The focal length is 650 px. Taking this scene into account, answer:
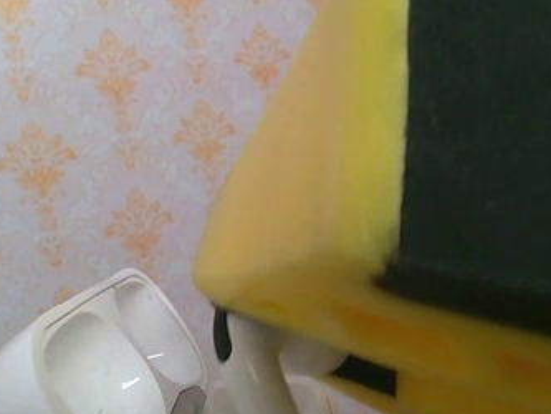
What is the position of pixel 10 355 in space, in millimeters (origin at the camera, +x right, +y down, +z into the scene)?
(-26, 15, 62)

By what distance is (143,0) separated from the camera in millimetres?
515

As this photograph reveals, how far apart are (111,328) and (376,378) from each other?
0.111ft

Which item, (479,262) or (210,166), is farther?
(210,166)

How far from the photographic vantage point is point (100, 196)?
0.50 metres

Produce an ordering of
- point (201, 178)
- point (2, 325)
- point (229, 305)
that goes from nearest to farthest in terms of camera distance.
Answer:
point (229, 305), point (2, 325), point (201, 178)

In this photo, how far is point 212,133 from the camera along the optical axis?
0.56 metres

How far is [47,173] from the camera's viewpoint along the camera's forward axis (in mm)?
472

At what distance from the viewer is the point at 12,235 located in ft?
1.50

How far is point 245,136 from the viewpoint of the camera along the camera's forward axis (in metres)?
0.58

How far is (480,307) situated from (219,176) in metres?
0.53

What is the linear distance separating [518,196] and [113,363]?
0.05m

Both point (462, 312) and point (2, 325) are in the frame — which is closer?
point (462, 312)

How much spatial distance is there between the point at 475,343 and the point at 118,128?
48.4 cm

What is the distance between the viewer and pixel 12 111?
45.7 centimetres

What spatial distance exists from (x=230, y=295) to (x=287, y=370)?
1.6cm

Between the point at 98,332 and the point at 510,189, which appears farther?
the point at 98,332

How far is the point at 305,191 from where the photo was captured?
1.95 inches

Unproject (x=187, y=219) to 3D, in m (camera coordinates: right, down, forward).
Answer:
(-0.073, 0.011, 0.543)

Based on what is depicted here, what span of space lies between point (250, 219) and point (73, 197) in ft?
1.47

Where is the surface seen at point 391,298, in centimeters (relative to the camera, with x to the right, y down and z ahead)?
(0.8, 0.6, 4.3)

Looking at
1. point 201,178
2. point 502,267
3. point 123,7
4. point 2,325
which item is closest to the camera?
point 502,267

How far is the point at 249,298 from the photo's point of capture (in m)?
0.06
